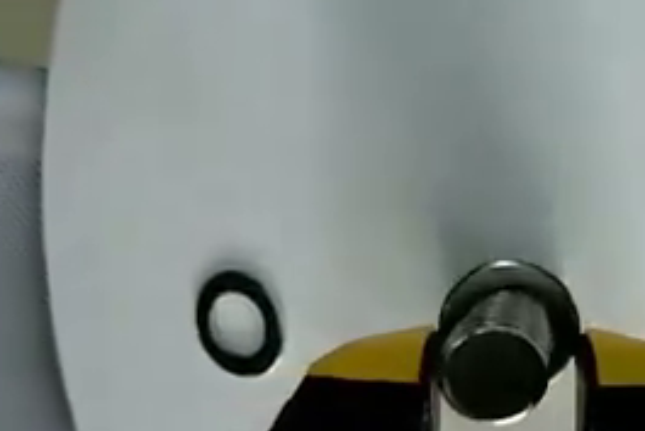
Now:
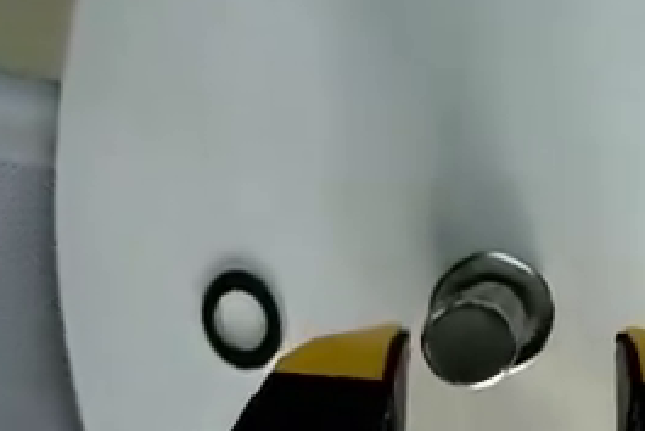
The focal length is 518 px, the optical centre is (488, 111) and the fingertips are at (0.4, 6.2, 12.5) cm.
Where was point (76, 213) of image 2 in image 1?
[63, 204]
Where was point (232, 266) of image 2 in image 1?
[227, 266]
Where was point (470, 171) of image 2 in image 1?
[481, 167]
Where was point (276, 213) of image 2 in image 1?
[273, 209]
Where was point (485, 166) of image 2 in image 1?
[497, 162]
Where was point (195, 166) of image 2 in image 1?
[187, 157]
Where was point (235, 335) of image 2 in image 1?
[231, 340]
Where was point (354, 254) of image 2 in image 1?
[356, 255]
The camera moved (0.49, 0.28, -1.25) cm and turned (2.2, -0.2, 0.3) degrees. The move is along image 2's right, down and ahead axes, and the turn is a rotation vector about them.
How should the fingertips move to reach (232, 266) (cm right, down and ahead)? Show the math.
Same point in image 1: (227, 266)
Lens distortion: significant, but it mostly cancels in the depth
Corrected for the turn = (227, 266) rotated by (-2.2, 0.2, -0.3) degrees = (227, 289)
Disparity in y = 289 - 266 = 23 px
Pixels from centre = 289 - 111 = 178 px
Depth = (focal length * move down - pixels from centre * move ahead) / disparity = (518 * 0.28 - 178 * (-1.25)) / 23 = (145.04 - (-222.5)) / 23 = 367.54 / 23 = 16.0 cm
Right of the camera: about -9.0 cm
Down from the camera: about 5.5 cm
Offset = (right, down, depth) - fingertips = (-9.0, 5.5, 16.0) - (0.4, 6.2, 12.5) = (-9.4, -0.7, 3.5) cm
Is that point where the fingertips would close? no
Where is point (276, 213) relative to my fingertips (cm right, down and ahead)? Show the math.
Same point in image 1: (273, 209)
Lens distortion: significant, but it mostly cancels in the depth
Corrected for the turn = (273, 209) rotated by (-2.2, 0.2, -0.3) degrees = (274, 231)
Disparity in y = 231 - 213 = 18 px
Pixels from centre = 231 - 111 = 120 px
Depth = (focal length * move down - pixels from centre * move ahead) / disparity = (518 * 0.28 - 120 * (-1.25)) / 18 = (145.04 - (-150)) / 18 = 295.04 / 18 = 16.4 cm
Right of the camera: about -7.3 cm
Down from the camera: about 3.5 cm
Offset = (right, down, depth) - fingertips = (-7.3, 3.5, 16.4) - (0.4, 6.2, 12.5) = (-7.7, -2.7, 3.9) cm
Is that point where the fingertips would close? no
